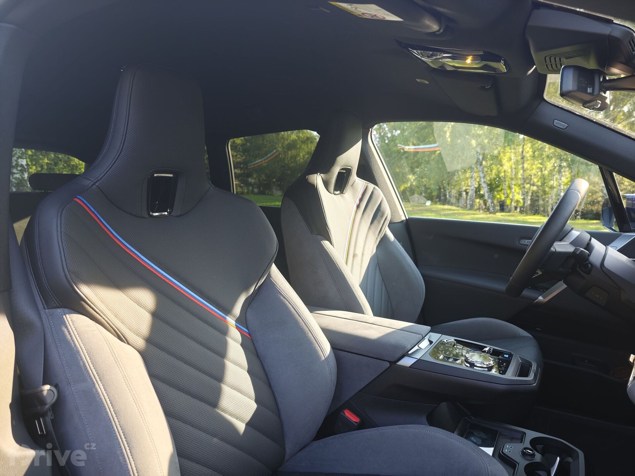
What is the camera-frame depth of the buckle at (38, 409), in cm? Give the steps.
Edges: (41, 385), (41, 437)
True size across the line of sight ≈ 7.7 cm
Size in the image = 437 - 385 = 52 px
Focal length ≈ 420 px
Depth = focal length × true size / size in the image = 420 × 7.7 / 52 = 62.2 cm
